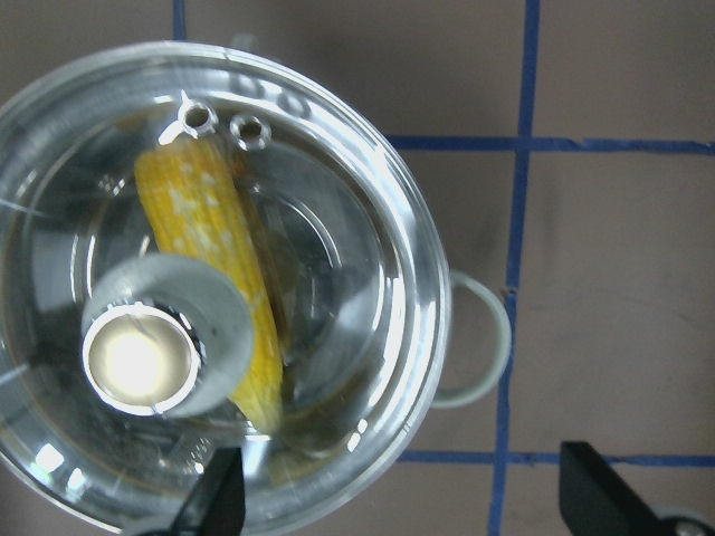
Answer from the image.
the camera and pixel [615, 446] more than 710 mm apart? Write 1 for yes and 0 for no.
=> 0
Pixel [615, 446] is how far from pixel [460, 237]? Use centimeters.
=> 20.2 cm
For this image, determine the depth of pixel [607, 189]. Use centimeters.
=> 36.7 cm
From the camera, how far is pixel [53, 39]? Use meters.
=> 0.356 m
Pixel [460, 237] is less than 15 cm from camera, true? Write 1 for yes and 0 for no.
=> 0
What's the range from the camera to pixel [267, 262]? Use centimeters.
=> 32.8 cm
